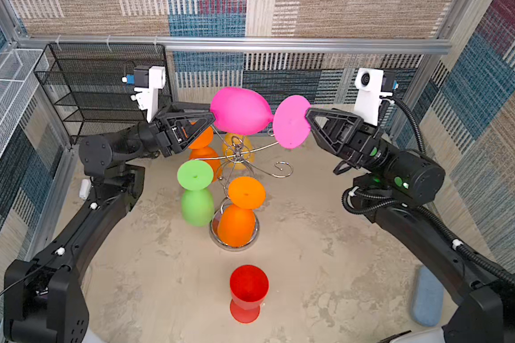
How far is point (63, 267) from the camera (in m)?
0.46
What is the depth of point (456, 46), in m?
0.94
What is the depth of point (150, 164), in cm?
116.5
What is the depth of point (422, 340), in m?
0.56
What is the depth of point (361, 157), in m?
0.50
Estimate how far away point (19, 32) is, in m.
0.93
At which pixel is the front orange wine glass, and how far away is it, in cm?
(236, 226), 73.0 cm
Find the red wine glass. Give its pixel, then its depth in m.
(249, 284), 0.808 m
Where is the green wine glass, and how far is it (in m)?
(197, 207), 0.775 m
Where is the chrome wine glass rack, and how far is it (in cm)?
(236, 247), 96.5 cm
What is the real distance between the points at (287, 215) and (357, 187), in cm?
44.7
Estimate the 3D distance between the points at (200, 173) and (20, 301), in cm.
38.2
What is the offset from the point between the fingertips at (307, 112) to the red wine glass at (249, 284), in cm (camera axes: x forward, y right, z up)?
30.8, -5.6, -35.8
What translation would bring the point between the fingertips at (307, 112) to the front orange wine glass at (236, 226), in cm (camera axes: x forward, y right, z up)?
23.1, -9.1, -20.7
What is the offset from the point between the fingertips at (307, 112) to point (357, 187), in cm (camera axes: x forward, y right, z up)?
9.5, 11.2, -11.5
